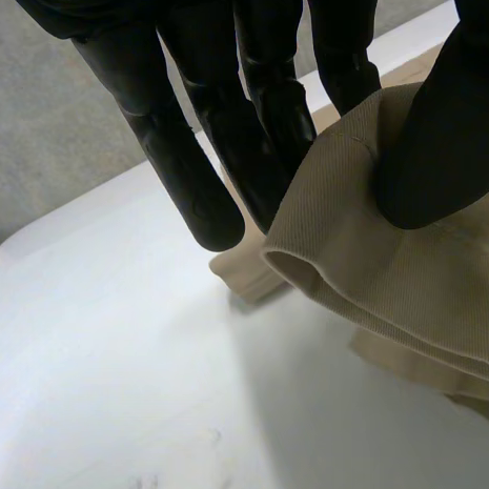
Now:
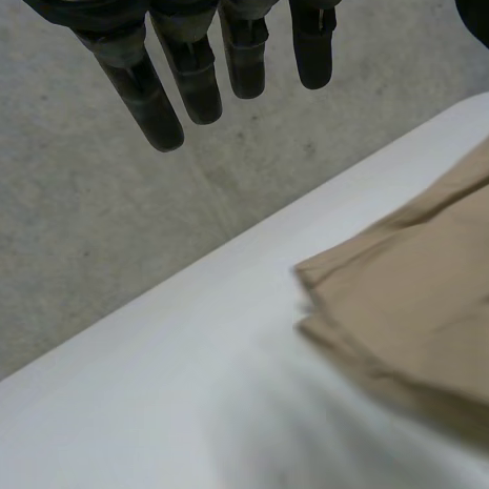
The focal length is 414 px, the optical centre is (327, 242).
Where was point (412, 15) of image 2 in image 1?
out of view
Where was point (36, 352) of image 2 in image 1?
[121, 167]
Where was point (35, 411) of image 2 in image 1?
[125, 212]
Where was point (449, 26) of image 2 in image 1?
out of view
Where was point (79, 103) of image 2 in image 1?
out of view
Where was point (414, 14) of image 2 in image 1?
out of view
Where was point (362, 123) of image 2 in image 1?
out of view
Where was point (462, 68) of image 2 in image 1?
out of view
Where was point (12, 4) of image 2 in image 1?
out of view
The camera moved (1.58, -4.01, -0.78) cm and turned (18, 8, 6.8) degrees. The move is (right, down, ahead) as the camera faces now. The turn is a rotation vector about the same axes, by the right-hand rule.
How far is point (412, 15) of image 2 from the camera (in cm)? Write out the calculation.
Same point in image 1: out of view, so can't triangulate
Estimated depth ≈ 86.7 cm
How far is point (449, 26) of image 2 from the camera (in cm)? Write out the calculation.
Same point in image 1: out of view, so can't triangulate
Estimated depth ≈ 92.0 cm
